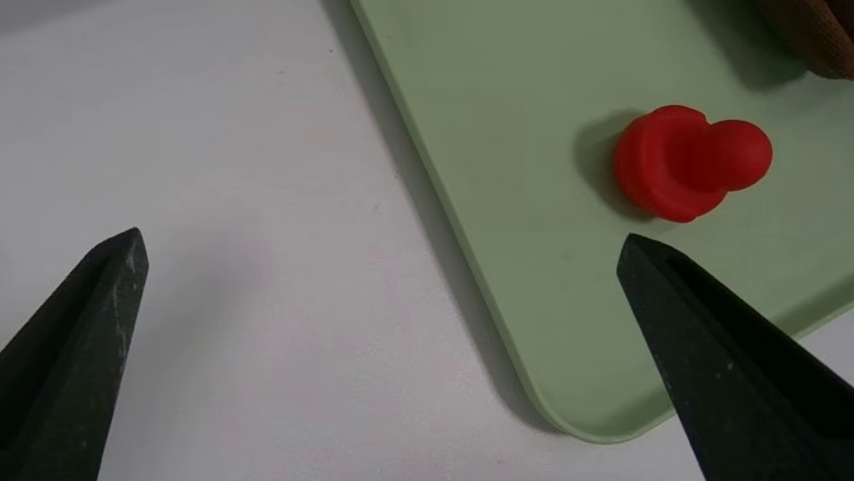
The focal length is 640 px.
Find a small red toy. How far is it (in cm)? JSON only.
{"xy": [688, 160], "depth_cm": 23.9}
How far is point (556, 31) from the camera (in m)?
0.264
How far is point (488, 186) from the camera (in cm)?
24.9
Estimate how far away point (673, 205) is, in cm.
24.3
